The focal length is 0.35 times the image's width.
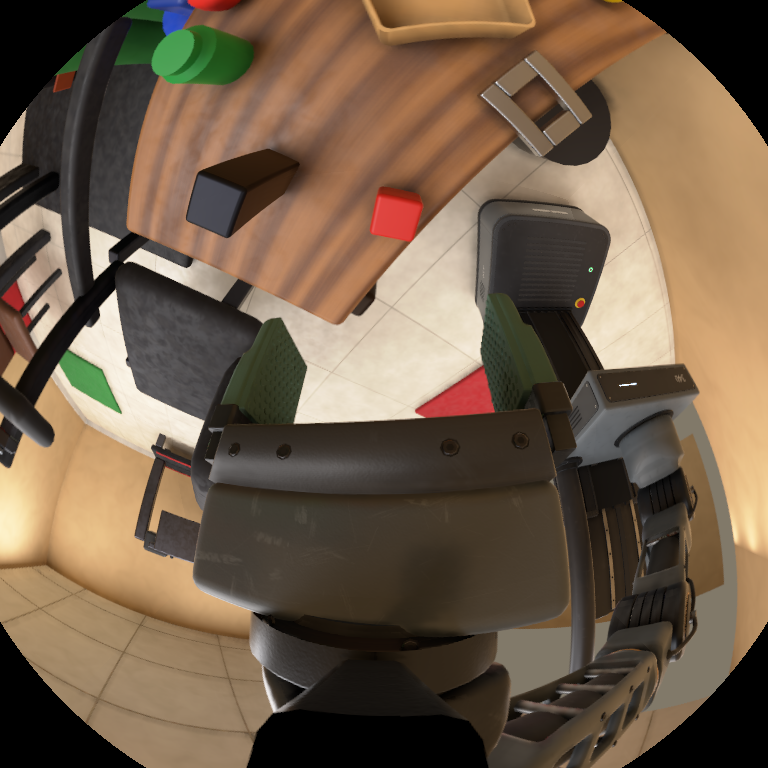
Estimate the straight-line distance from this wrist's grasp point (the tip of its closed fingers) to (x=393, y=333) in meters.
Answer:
1.25

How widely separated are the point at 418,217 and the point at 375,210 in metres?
0.04

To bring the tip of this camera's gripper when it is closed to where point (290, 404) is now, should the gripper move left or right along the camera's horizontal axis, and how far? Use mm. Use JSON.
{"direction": "left", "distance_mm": 46}

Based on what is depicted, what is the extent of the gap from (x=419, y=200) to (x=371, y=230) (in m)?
0.06

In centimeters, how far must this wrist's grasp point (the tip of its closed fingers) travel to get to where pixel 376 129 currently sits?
22.7

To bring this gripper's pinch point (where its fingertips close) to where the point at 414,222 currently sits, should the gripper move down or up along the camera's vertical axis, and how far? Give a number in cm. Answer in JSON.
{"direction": "up", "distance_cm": 12.9}

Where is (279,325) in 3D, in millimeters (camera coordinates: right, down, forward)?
(-49, -27, 120)

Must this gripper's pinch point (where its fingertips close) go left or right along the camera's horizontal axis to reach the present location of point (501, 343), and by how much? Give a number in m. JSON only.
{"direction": "right", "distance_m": 0.043}

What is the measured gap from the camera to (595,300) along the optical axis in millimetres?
1068

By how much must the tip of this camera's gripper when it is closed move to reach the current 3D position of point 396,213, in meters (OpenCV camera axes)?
(0.011, -0.135, 0.091)

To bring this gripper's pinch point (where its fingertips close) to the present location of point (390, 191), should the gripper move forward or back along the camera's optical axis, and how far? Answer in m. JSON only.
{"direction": "forward", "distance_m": 0.088}

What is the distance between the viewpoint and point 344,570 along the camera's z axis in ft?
0.16

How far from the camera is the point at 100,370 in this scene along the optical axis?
162.0cm

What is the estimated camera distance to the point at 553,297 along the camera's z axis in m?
0.83

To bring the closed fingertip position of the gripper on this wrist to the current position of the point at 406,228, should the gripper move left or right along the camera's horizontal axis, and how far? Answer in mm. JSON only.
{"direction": "right", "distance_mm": 21}

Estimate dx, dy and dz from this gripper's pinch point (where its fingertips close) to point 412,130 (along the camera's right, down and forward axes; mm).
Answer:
(27, -220, 52)

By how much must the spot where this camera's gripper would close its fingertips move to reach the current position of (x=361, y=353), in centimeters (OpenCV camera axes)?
(-12.4, -14.3, 135.6)

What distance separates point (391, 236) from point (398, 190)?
53 mm

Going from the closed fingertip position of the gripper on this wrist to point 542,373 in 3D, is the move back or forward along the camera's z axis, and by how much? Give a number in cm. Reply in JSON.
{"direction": "back", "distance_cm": 5.2}

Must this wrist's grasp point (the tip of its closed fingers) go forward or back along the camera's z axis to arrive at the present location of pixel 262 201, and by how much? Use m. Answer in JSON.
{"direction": "forward", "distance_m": 0.049}
